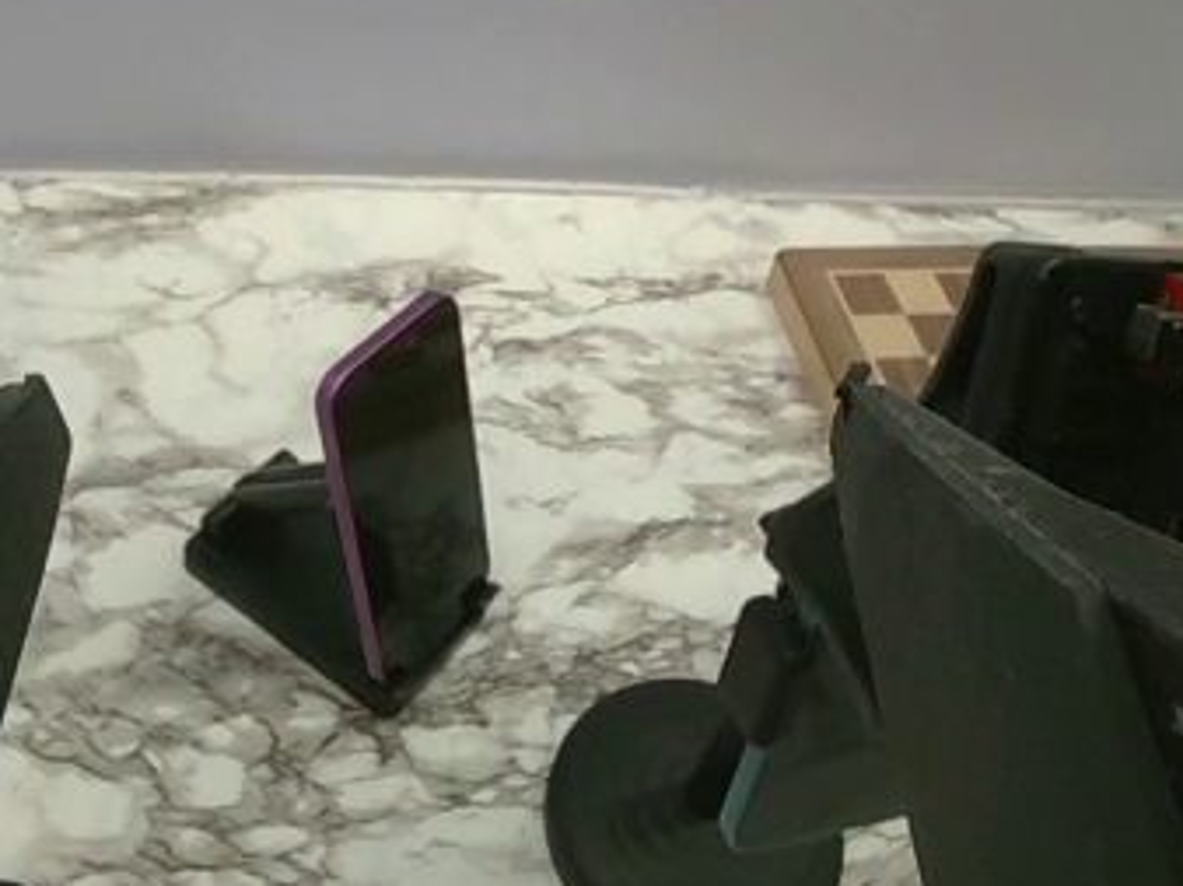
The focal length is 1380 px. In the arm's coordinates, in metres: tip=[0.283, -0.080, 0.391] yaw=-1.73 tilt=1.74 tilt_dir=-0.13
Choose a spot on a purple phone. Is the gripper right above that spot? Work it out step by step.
Purple phone: pixel (397, 397)
Where the gripper would land: below the image
Gap right in the image ≈ 0.008 m
Gap up in the image ≈ 0.230 m
Image right, in the arm's axes = (cos(yaw), sin(yaw)) = (cos(-1.73), sin(-1.73)) = (-0.159, -0.987)
Image up, in the arm's axes = (-sin(yaw), cos(yaw)) = (0.987, -0.159)
Move = gap right * image right + gap up * image up = 0.008 * (-0.159, -0.987) + 0.230 * (0.987, -0.159) = (0.226, -0.044) m
New position = tip + move = (0.283, -0.080) + (0.226, -0.044) = (0.509, -0.124) m
Distance to move = sqrt(0.226^2 + (-0.044)^2) = 0.230 m
Lined up (within 0.02 m)? 0.230 >= 0.02, so no
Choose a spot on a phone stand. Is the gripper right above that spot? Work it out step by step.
Phone stand: pixel (264, 548)
Where the gripper would land: below the image
Gap right in the image ≈ -0.036 m
Gap up in the image ≈ 0.252 m
Image right, in the arm's axes = (cos(yaw), sin(yaw)) = (cos(-1.73), sin(-1.73)) = (-0.159, -0.987)
Image up, in the arm's axes = (-sin(yaw), cos(yaw)) = (0.987, -0.159)
Move = gap right * image right + gap up * image up = -0.036 * (-0.159, -0.987) + 0.252 * (0.987, -0.159) = (0.254, -0.005) m
New position = tip + move = (0.283, -0.080) + (0.254, -0.005) = (0.537, -0.085) m
Distance to move = sqrt(0.254^2 + (-0.005)^2) = 0.254 m
Lined up (within 0.02 m)? 0.254 >= 0.02, so no
